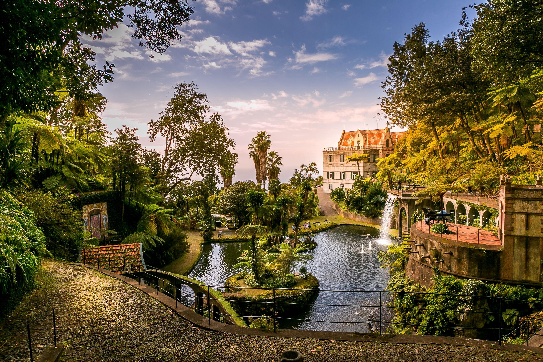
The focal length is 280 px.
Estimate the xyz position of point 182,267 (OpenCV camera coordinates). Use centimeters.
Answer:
(-567, 550, 1792)

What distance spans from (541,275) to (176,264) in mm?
17702

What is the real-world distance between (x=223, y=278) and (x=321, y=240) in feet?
38.4

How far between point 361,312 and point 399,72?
21.6 metres

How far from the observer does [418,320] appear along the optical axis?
10.6 m

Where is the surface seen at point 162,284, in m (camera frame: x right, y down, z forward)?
(-5.40, 5.12, 14.01)

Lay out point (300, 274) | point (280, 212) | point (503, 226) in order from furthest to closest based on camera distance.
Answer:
point (280, 212)
point (300, 274)
point (503, 226)

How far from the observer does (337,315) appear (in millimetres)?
12375

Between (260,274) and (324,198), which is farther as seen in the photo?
(324,198)

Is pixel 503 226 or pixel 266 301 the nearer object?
pixel 503 226

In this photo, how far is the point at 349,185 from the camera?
1843 inches

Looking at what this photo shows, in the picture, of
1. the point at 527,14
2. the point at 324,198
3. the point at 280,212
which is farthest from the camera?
the point at 324,198

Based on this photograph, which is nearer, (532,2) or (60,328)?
(60,328)

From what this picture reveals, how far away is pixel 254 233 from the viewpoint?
15.3m

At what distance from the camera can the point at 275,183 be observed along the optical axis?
27.7 metres

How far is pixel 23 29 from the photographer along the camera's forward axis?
15.2 feet

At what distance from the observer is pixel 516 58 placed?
12.5 m

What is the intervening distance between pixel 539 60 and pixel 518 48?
1121 mm

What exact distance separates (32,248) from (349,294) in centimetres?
1306

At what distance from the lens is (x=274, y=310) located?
5477 millimetres

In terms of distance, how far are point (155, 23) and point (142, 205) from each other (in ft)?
46.2

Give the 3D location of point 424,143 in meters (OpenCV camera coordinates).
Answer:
(16.37, -4.05, 30.12)

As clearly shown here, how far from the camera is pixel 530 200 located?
30.4 ft
